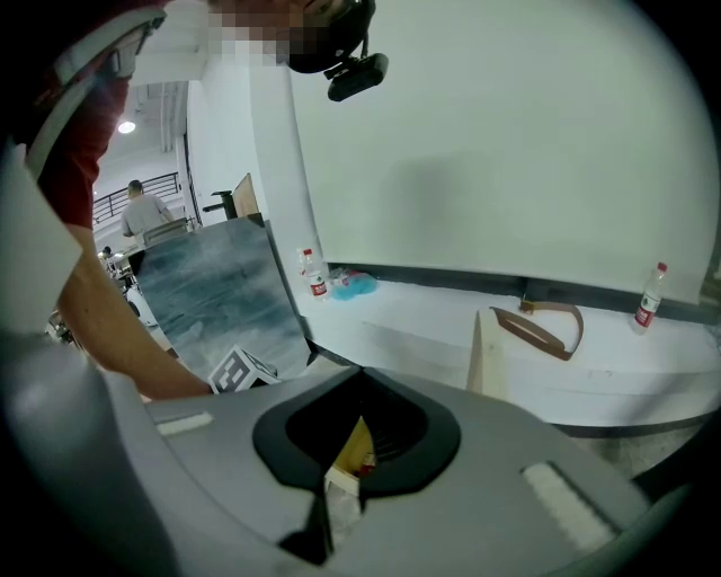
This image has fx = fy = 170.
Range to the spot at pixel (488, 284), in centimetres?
52 centimetres
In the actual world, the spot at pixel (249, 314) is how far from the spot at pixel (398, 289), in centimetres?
61 centimetres
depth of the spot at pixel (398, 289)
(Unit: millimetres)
691 millimetres
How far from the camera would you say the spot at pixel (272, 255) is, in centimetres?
65 centimetres
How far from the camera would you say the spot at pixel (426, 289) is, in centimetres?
64 centimetres
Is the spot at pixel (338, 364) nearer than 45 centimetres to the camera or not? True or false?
False
